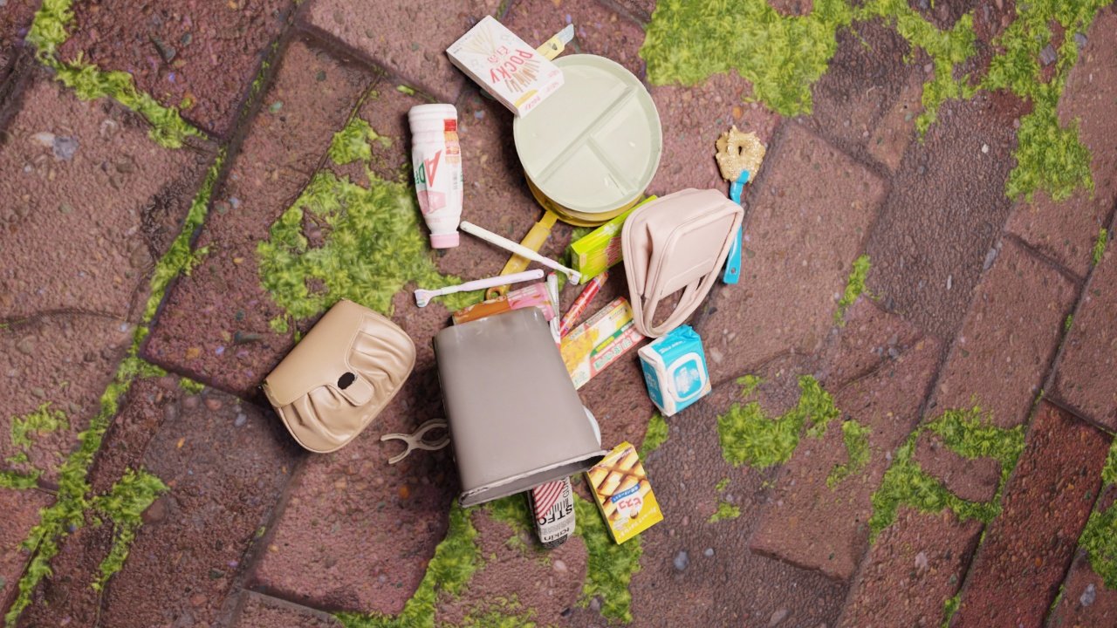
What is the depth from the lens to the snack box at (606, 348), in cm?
123.5
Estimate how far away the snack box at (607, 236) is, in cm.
121.3
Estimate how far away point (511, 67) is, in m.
1.105
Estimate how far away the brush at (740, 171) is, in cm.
128.5
